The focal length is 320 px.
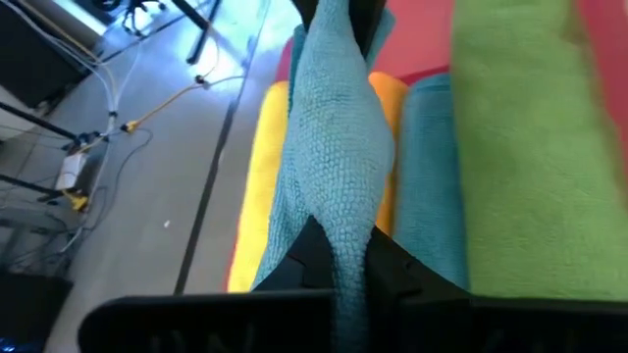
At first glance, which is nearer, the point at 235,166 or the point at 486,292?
the point at 486,292

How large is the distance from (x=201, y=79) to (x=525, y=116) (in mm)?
2411

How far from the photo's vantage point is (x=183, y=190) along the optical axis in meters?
1.843

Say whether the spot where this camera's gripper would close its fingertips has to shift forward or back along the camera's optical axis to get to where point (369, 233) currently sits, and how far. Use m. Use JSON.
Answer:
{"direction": "back", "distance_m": 0.022}

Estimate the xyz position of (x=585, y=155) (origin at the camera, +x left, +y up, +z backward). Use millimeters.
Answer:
(-97, 9, -113)

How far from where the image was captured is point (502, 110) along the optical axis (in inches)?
5.19

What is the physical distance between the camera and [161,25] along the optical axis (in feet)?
10.132

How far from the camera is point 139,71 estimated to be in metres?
2.894

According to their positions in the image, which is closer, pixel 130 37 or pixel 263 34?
pixel 263 34

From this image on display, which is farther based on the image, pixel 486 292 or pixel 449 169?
pixel 449 169

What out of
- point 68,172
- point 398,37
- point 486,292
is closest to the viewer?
point 486,292

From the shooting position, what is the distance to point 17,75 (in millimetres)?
3056

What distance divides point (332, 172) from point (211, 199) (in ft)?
5.551

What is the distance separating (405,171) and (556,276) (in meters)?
0.088

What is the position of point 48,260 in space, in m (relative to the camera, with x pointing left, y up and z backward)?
(1.942, -0.586, -2.274)

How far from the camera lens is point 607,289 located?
0.096 meters

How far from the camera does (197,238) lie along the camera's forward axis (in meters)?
1.617

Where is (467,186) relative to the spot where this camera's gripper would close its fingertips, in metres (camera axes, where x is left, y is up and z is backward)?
(-0.055, 0.016, -0.027)

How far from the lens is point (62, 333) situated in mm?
1893

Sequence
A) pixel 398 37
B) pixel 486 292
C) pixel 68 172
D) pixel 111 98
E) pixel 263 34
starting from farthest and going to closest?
pixel 111 98 > pixel 68 172 > pixel 263 34 > pixel 398 37 > pixel 486 292

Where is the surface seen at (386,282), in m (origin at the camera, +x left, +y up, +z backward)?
(-0.014, -0.021, -0.064)

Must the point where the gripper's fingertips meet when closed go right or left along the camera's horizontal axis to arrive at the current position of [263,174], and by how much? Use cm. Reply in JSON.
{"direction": "left", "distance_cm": 4.2}

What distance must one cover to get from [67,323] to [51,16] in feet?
10.038

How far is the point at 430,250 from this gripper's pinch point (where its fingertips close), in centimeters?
6.0

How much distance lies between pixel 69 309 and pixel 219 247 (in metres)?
1.266

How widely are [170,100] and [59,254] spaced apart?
1.357 m

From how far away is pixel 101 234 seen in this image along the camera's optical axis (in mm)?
2113
